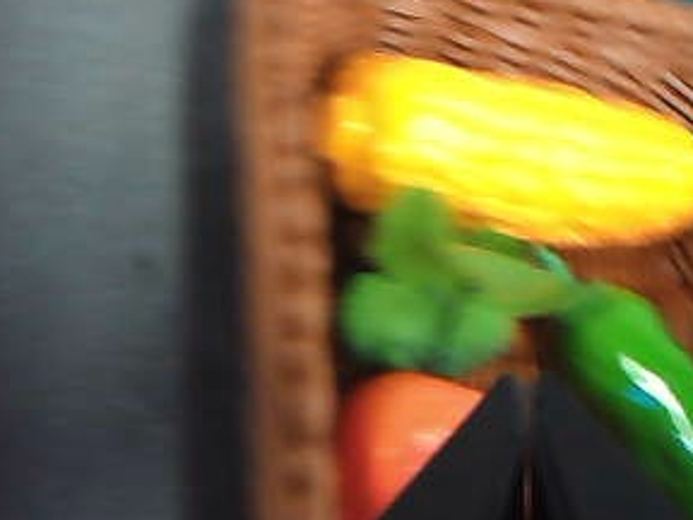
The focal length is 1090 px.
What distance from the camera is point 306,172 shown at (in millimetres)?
245

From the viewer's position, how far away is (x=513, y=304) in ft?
0.833

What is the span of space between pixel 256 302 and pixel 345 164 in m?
0.056

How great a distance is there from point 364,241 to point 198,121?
2.60 inches

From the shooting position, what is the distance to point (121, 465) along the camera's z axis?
0.896 ft

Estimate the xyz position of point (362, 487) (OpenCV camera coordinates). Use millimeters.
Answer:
(4, 49, 249)

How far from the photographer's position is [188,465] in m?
0.279

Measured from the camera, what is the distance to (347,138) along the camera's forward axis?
27.4 cm

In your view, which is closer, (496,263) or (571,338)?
(496,263)

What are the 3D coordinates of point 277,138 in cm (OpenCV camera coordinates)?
(-1.5, -2.7, 24.6)

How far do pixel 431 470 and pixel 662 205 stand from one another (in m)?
0.231

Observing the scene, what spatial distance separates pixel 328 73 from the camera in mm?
289

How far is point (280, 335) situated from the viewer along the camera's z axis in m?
0.228

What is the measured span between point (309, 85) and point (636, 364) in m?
0.114

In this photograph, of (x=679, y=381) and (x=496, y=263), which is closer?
(x=496, y=263)

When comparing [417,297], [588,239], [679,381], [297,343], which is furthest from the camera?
[588,239]

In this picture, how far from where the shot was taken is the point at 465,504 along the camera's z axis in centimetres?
9.7

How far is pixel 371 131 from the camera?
272 millimetres

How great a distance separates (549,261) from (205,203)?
0.095 metres

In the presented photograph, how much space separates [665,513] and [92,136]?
0.784ft

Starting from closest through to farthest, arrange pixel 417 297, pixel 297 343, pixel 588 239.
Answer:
1. pixel 297 343
2. pixel 417 297
3. pixel 588 239

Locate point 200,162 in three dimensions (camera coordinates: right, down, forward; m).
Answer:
(-0.040, -0.027, 0.315)
